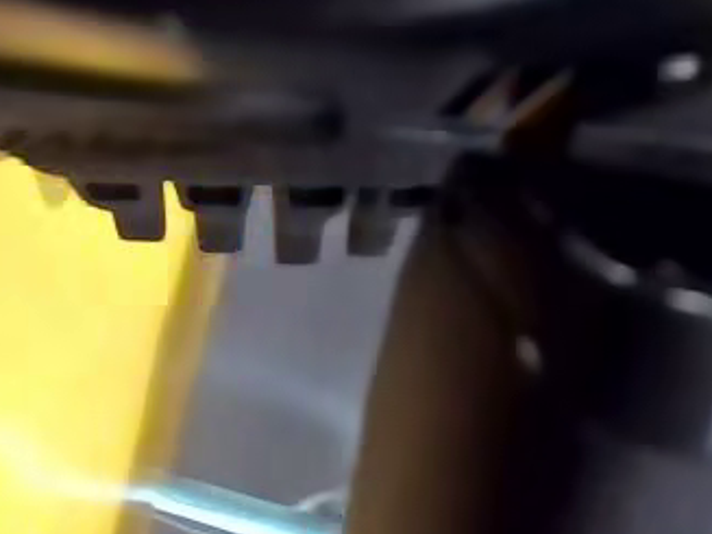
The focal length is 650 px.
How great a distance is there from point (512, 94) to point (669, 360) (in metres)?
0.025

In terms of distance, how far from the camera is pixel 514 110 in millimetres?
61

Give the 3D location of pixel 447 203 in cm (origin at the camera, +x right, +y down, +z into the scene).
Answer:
(0.9, -0.6, 6.6)

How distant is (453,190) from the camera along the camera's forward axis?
6.5 cm

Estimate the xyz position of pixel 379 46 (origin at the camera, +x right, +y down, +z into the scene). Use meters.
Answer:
(0.002, -0.017, 0.052)

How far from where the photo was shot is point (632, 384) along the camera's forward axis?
0.050 m

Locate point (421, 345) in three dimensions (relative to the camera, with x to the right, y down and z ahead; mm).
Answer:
(6, 8, 66)

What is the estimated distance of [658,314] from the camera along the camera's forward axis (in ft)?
0.164

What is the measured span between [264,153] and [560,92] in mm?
29

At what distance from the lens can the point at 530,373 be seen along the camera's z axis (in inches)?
2.12

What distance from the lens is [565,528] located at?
0.175 ft

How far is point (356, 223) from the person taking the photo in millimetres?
112

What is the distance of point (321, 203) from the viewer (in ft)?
0.323

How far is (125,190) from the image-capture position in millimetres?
97

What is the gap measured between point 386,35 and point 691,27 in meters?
0.024

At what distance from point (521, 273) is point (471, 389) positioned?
11mm

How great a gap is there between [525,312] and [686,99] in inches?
0.89
